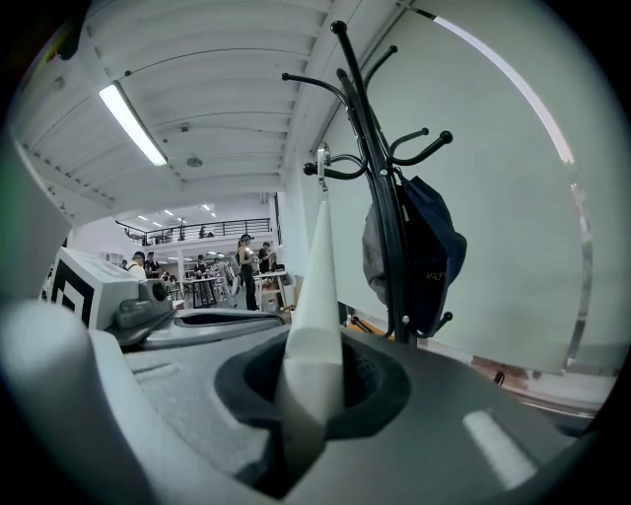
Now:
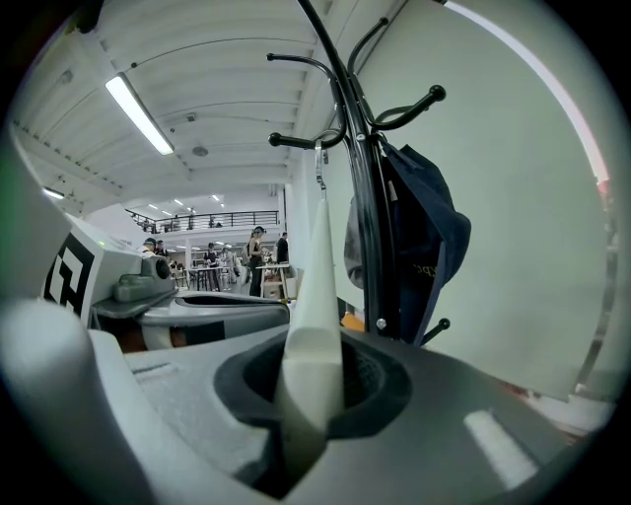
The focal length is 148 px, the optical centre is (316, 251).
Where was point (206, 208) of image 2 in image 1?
[197, 218]
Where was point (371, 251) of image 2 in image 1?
[394, 265]
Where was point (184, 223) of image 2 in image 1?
[176, 234]
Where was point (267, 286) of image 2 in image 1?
[265, 295]
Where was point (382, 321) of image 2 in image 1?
[406, 317]
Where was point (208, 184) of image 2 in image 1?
[201, 195]
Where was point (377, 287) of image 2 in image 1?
[401, 292]
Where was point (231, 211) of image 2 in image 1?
[222, 220]
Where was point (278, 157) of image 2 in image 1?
[271, 166]
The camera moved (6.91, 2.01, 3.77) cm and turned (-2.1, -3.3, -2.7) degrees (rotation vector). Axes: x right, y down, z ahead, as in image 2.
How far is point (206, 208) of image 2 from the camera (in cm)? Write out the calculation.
In image 1: (197, 218)
Lens distortion: too large to triangulate
Depth ~ 372.7 cm
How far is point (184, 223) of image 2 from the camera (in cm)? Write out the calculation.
In image 1: (176, 234)
Lens distortion: too large to triangulate
Depth ~ 371.8 cm
